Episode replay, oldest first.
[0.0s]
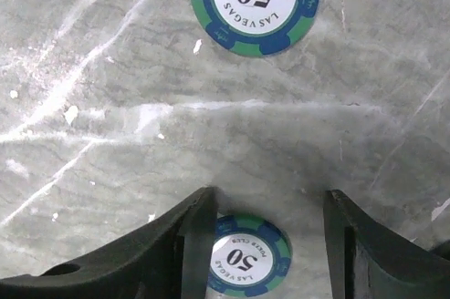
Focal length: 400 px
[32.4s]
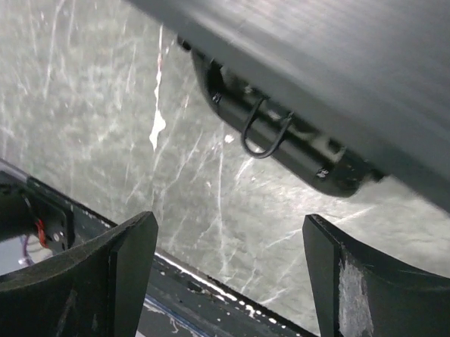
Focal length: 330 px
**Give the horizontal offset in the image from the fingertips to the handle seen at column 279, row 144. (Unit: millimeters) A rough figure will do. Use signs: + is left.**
-30

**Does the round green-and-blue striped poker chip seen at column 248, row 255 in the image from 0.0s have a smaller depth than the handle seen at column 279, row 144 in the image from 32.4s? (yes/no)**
Yes.

